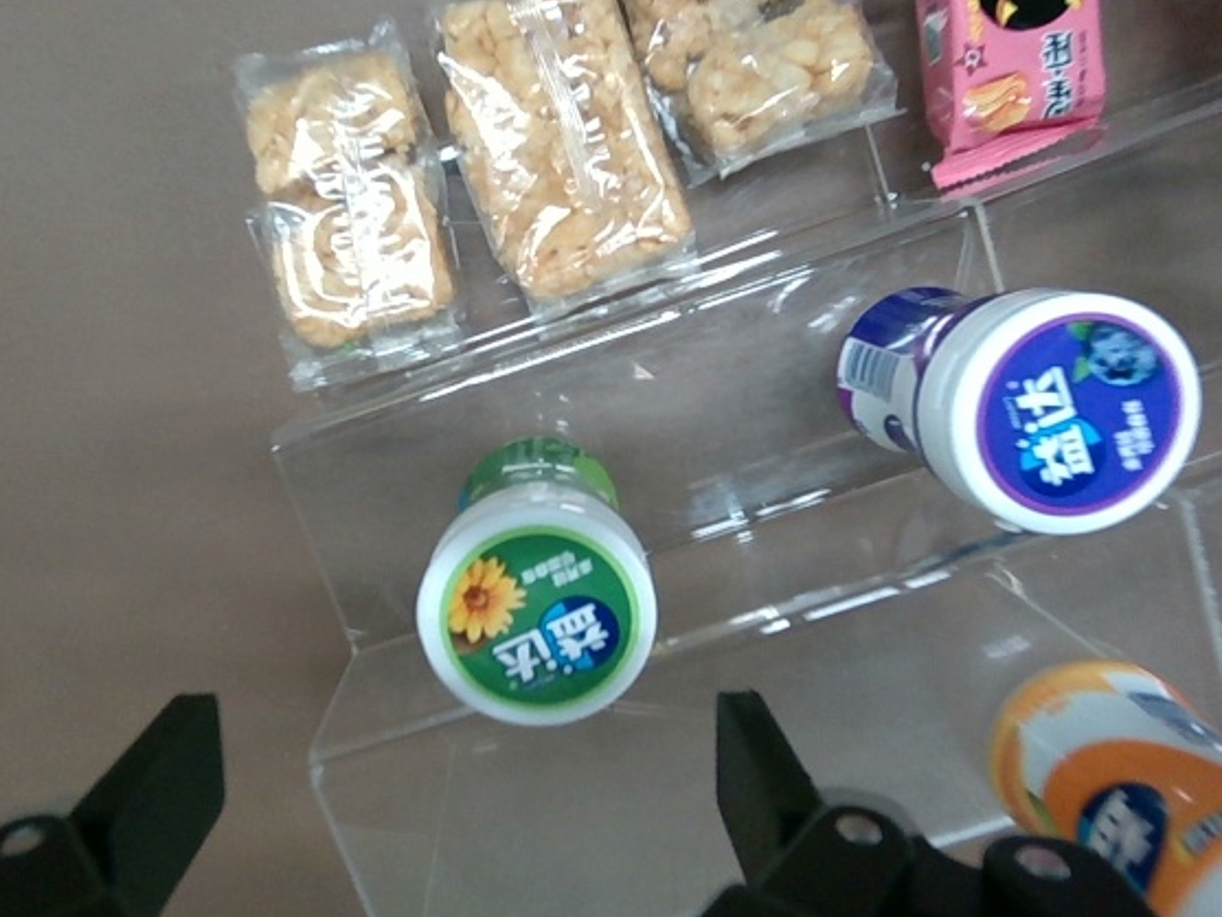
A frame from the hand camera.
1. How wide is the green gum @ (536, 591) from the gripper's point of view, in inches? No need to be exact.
Around 2 in, I'd say.
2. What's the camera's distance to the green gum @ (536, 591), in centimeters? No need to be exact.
It's 19 cm away.
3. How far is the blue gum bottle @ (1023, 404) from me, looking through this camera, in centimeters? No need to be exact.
Roughly 18 cm from the viewpoint.
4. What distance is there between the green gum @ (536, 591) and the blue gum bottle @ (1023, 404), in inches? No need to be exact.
It's about 5 in.
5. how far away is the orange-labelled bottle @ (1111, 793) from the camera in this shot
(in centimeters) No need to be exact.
Around 18 cm.
